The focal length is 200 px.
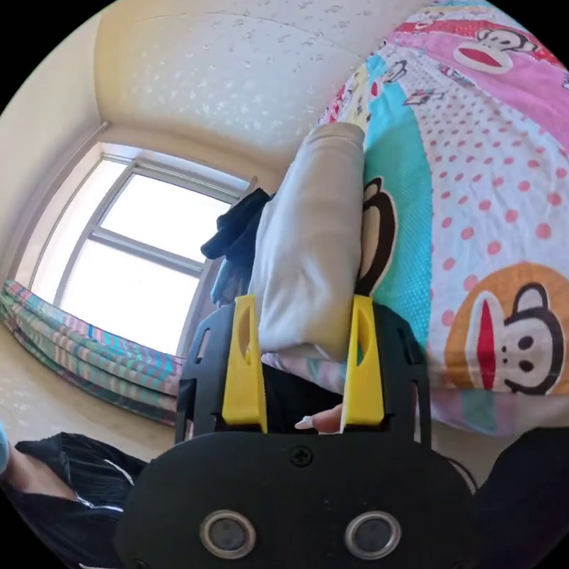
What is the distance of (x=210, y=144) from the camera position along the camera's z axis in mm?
1648

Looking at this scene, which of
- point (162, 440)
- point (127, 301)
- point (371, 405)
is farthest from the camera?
point (127, 301)

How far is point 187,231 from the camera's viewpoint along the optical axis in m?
1.656

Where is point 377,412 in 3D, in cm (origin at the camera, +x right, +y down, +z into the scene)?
(3.1, 4.3, 5.3)

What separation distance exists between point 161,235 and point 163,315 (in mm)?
707

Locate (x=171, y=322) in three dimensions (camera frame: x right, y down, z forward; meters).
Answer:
(-0.892, 0.277, 1.416)

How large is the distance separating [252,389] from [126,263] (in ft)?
6.206

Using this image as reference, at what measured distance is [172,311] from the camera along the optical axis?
4.730 ft

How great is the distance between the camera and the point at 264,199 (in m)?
0.708

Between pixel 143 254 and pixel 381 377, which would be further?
pixel 143 254

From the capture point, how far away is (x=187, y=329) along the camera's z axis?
133.7 centimetres

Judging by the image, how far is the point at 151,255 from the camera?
1453 mm

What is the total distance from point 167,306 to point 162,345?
31.2 centimetres

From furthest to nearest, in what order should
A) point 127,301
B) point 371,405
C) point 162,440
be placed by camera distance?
1. point 127,301
2. point 162,440
3. point 371,405

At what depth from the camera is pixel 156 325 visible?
1.371 m

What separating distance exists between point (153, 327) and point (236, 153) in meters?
1.724

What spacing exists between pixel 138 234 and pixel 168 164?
0.746 meters

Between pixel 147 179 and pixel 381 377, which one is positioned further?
pixel 147 179

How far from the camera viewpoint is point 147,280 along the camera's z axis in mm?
1432

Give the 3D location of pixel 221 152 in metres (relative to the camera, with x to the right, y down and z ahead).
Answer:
(-0.619, -1.278, 1.669)

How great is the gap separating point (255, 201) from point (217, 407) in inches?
28.76

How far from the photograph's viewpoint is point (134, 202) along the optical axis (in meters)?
1.545

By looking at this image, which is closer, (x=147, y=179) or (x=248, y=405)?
(x=248, y=405)
